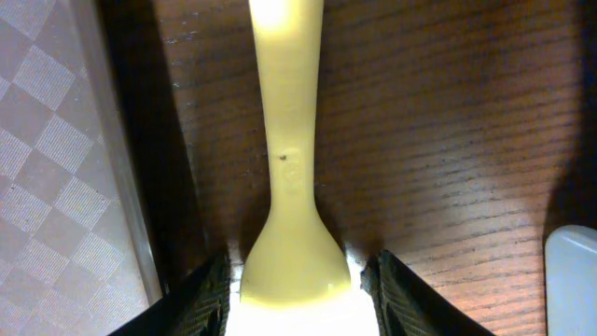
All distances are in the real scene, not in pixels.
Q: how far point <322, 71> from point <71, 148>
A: 7.3 centimeters
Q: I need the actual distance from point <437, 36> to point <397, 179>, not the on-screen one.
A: 4.0 centimeters
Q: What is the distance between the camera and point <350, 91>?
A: 8.3 centimeters
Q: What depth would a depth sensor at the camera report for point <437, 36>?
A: 7.9 centimeters
